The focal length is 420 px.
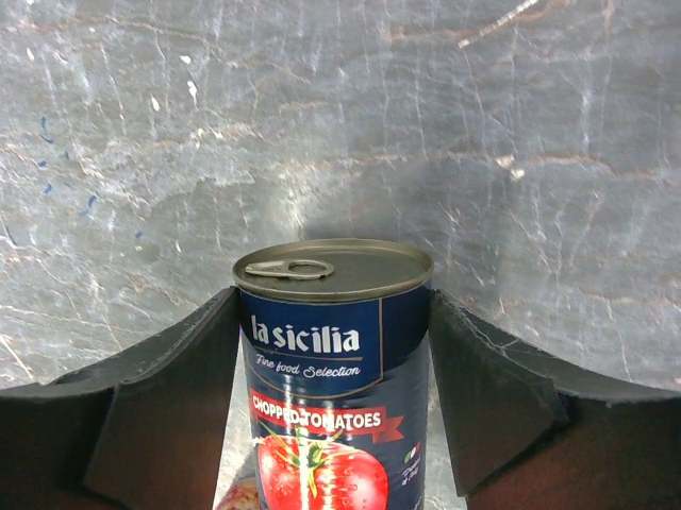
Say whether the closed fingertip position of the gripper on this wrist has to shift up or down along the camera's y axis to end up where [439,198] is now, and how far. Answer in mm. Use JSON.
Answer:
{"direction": "up", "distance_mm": 42}

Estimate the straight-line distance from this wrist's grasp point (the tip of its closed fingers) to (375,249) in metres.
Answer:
0.038

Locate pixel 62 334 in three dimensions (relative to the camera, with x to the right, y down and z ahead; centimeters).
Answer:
(-16.8, 4.7, 24.8)

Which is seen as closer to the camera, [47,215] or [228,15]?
[228,15]

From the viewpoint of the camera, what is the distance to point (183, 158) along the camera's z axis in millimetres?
202

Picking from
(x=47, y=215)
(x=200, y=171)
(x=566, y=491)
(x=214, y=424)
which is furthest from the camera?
(x=47, y=215)

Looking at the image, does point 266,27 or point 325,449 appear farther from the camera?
point 266,27

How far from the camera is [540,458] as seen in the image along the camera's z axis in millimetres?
67

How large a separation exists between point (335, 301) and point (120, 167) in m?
0.157

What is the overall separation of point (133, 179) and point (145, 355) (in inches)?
5.94

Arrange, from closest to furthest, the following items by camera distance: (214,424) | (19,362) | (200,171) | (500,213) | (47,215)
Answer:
(214,424)
(500,213)
(200,171)
(47,215)
(19,362)

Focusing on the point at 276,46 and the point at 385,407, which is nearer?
the point at 385,407

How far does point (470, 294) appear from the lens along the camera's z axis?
18.7cm

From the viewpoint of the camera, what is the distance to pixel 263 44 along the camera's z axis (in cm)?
18.0

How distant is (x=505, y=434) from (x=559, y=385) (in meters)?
0.018

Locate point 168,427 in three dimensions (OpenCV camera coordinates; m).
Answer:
(-0.034, 0.034, 0.082)

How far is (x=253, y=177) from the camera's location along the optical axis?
0.196 m

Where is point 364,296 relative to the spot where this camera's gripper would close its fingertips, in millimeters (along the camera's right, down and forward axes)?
(9, -5, -33)

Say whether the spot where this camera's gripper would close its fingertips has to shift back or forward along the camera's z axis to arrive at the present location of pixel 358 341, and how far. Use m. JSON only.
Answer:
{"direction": "back", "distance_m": 0.032}

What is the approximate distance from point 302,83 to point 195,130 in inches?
2.25

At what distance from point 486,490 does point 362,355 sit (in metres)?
0.045

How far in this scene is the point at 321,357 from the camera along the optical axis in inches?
4.65

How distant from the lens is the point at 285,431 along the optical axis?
0.126 meters

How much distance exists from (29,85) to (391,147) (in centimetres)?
18.8

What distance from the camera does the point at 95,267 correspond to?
0.230 meters

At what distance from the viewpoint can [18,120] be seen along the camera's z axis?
217 mm

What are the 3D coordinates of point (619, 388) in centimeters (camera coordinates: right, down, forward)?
(4.6, 2.2, 6.7)
